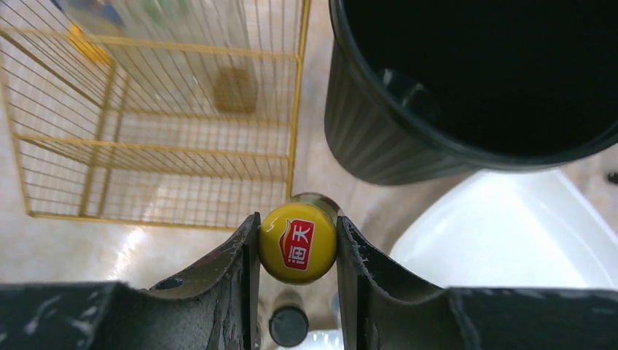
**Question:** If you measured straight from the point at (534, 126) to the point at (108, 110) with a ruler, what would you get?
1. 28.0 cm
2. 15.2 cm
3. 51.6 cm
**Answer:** 3

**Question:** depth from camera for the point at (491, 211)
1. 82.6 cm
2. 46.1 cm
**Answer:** 2

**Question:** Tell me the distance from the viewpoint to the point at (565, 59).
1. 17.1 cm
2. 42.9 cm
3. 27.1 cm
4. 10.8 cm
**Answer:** 3

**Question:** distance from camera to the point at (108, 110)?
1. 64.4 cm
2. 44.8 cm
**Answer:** 2

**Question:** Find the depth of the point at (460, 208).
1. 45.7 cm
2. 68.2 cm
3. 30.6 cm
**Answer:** 1

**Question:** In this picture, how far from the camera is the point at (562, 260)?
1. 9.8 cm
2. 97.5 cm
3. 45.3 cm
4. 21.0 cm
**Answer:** 3

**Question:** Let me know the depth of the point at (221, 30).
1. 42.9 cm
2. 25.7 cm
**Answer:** 2

